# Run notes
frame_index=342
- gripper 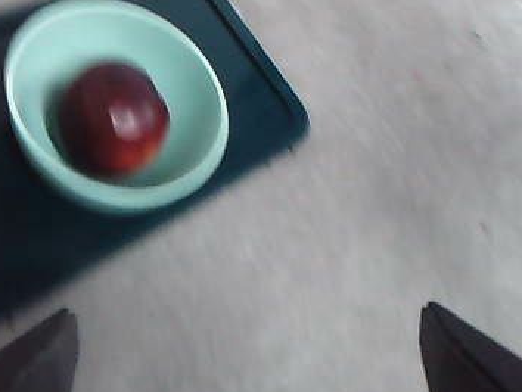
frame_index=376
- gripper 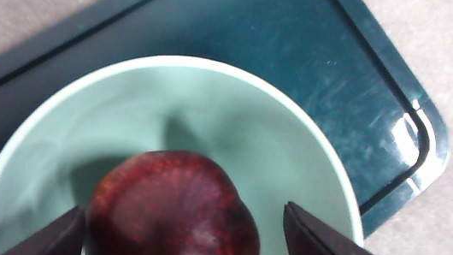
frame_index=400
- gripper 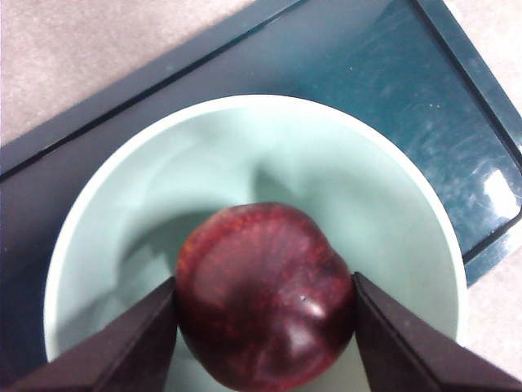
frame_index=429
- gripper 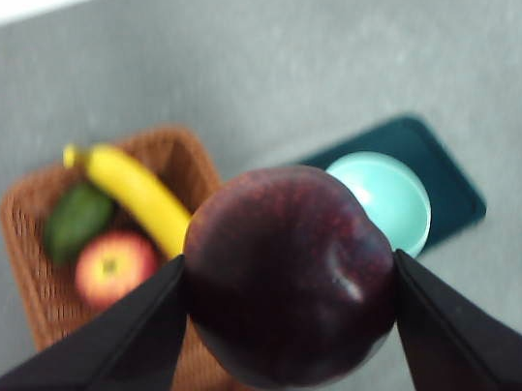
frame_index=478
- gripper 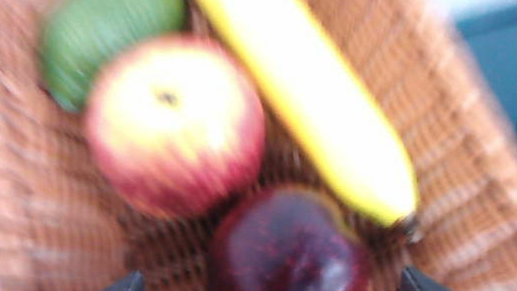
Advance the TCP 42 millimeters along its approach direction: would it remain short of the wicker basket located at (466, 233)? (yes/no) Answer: yes
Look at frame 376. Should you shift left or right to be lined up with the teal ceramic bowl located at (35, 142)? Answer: left
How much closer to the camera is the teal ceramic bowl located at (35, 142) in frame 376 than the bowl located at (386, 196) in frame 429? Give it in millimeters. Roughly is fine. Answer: 373 millimeters
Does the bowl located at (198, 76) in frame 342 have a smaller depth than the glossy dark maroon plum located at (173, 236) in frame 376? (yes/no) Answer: no
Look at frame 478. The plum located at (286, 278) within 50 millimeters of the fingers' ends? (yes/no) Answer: yes
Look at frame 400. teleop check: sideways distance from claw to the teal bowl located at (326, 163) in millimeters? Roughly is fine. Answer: right: 21 millimeters
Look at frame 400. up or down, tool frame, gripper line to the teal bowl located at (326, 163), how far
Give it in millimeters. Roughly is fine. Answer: up: 35 millimeters
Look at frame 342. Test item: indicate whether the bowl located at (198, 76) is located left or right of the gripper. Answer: left
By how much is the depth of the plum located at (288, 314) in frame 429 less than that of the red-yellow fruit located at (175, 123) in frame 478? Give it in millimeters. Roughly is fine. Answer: 68 millimeters
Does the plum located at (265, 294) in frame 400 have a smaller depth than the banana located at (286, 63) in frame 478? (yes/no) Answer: yes
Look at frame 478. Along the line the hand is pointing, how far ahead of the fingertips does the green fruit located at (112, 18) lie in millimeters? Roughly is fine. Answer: 104 millimeters
